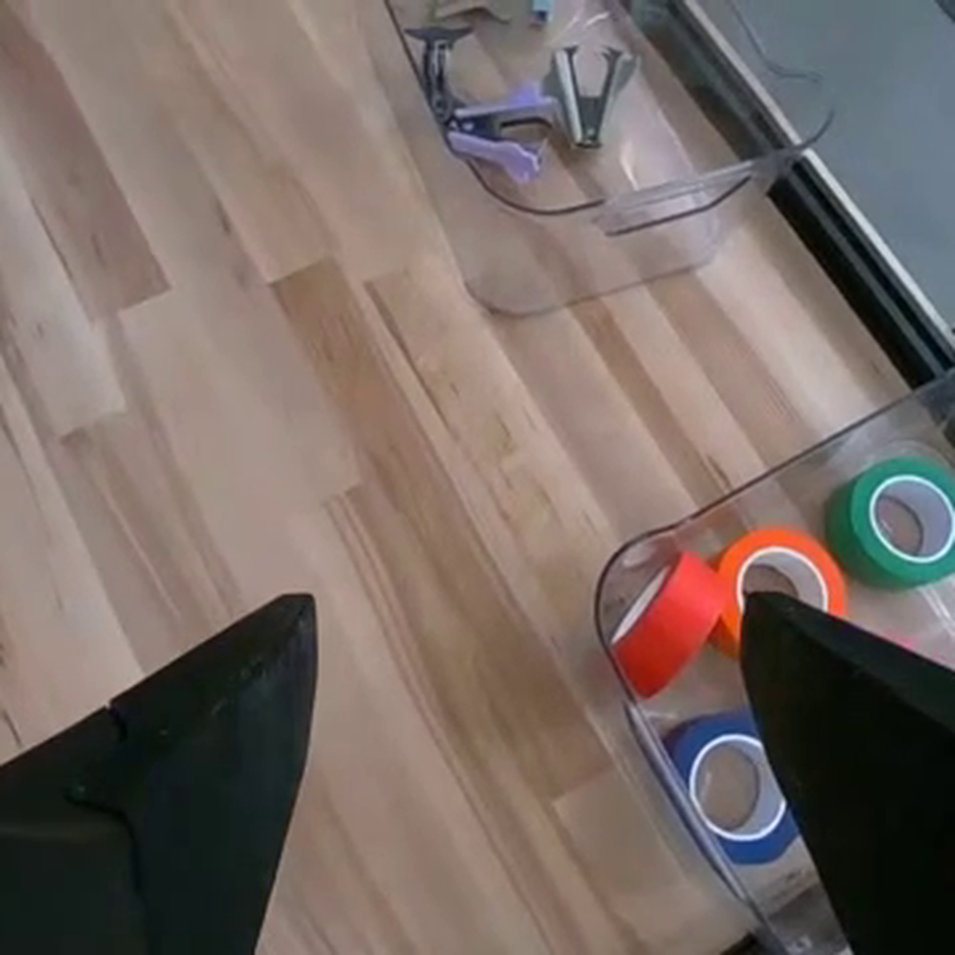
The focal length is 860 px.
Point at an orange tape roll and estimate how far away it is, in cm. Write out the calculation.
Pixel: (661, 635)
Opposite edges: (623, 673), (714, 573)
Size in the image = √((714 − 623)² + (673 − 573)²) = 135 px
Physical size ≈ 5.6 cm
Distance from the camera = focal length × physical size / size in the image = 860 × 5.6 / 135 = 35.7 cm
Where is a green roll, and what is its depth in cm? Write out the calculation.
Pixel: (913, 481)
Opposite edges: (900, 460), (900, 587)
Size in the image = 587 − 460 = 127 px
Physical size ≈ 6.3 cm
Distance from the camera = focal length × physical size / size in the image = 860 × 6.3 / 127 = 42.7 cm
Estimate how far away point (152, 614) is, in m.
0.386
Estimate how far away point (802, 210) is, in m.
0.478
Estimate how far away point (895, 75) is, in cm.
164.8
